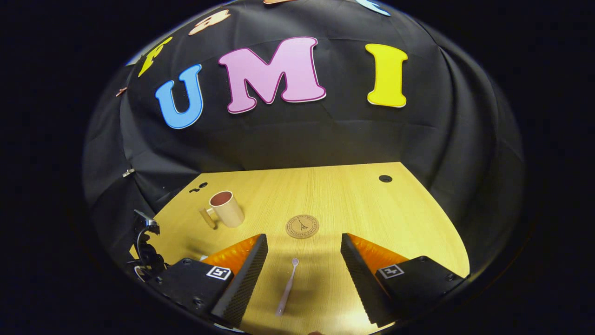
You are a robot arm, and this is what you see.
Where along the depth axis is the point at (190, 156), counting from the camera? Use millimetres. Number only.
678
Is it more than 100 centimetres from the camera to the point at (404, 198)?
No
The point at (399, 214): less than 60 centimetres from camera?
Yes
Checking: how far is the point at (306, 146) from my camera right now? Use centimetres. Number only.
60.7
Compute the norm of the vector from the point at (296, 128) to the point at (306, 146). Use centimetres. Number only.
9.9
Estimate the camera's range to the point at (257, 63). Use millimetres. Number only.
367
